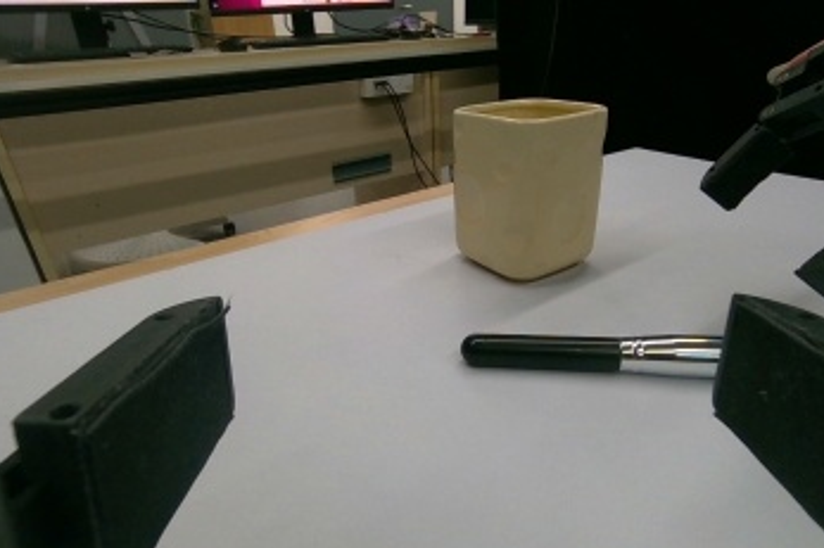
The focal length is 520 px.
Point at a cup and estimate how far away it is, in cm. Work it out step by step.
Location: (528, 186)
Edge pixels: (454, 189), (599, 189)
Size in pixels = 599 - 454 = 145 px
Physical size: about 9.7 cm
Distance = focal length * physical size / size in pixels = 520 * 9.7 / 145 = 34.8 cm
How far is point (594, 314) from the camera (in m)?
0.314
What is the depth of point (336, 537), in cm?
18.4
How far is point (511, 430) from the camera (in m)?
0.228
